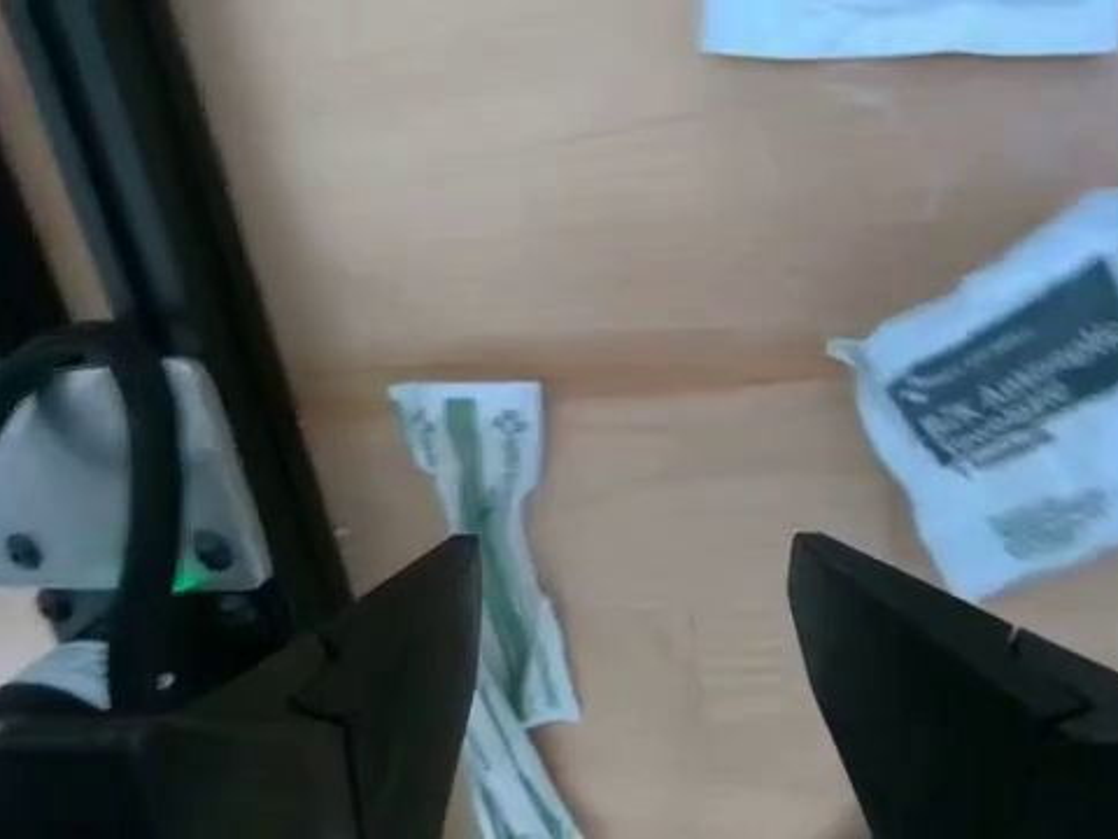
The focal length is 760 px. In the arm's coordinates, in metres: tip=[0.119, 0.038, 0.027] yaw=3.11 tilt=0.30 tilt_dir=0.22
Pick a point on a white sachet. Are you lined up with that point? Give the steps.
White sachet: at (1065, 432)
Where the gripper would land: (673, 452)
Offset right in the image: about 0.063 m
Offset up in the image: about 0.012 m
Image right, in the arm's axes = (cos(yaw), sin(yaw)) = (cos(3.11), sin(3.11)) = (-1.000, 0.032)
Image up, in the arm's axes = (-sin(yaw), cos(yaw)) = (-0.032, -1.000)
Move = offset right * image right + offset up * image up = 0.063 * (-1.000, 0.032) + 0.012 * (-0.032, -1.000) = (-0.063, -0.010) m
Goal = tip + move = (0.119, 0.038) + (-0.063, -0.010) = (0.056, 0.028) m
Distance to move = sqrt((-0.063)^2 + (-0.010)^2) = 0.064 m
Lined up (within 0.02 m)? 0.064 >= 0.02, so no
